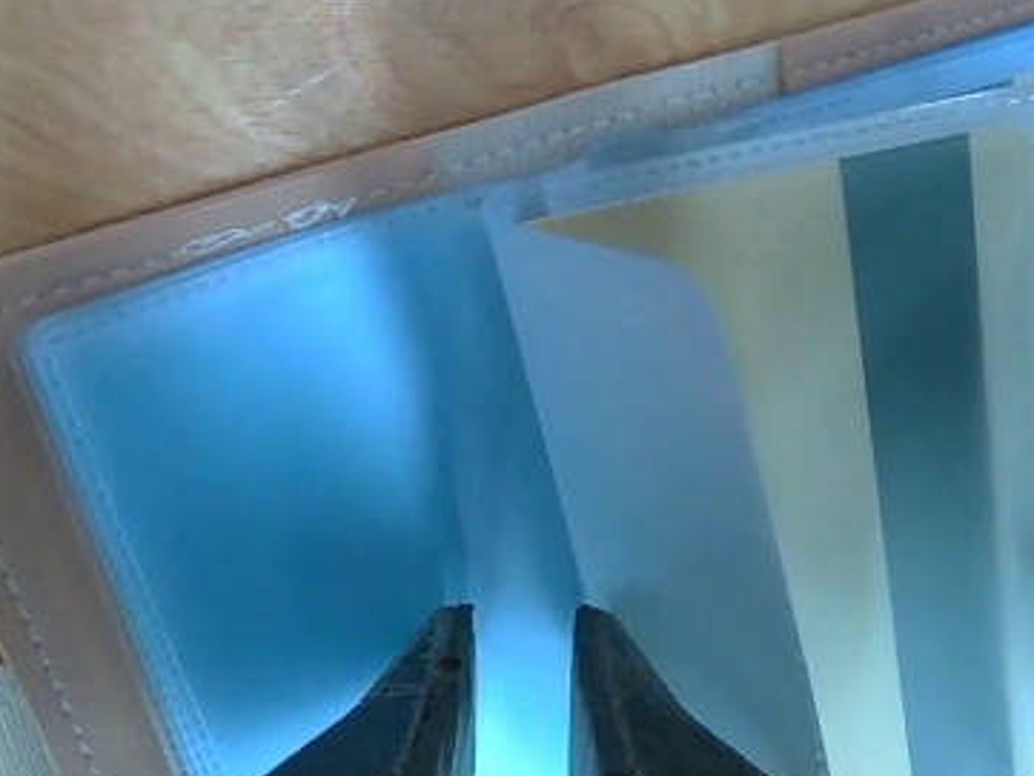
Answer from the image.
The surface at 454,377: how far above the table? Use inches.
0.0
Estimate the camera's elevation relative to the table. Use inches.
5.1
